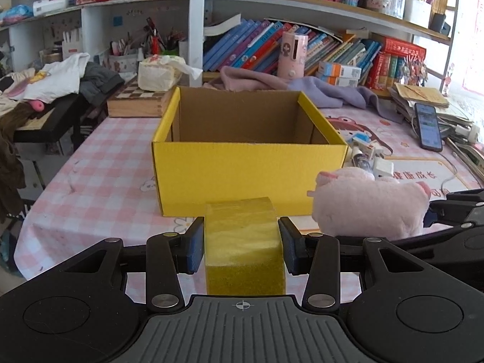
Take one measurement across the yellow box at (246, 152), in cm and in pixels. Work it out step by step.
Actual size ≈ 23.6 cm
Opposite edges: (152, 152), (346, 152)
Size in the image = 346 − 152 = 194 px
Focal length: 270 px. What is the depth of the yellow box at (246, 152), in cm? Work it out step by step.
Distance = focal length × actual size ÷ size in the image = 270 × 23.6 ÷ 194 = 32.8 cm
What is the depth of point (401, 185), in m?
0.18
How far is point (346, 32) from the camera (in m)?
0.87
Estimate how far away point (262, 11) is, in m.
0.92
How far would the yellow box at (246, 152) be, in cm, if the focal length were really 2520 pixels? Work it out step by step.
Distance = focal length × actual size ÷ size in the image = 2520 × 23.6 ÷ 194 = 306.6 cm
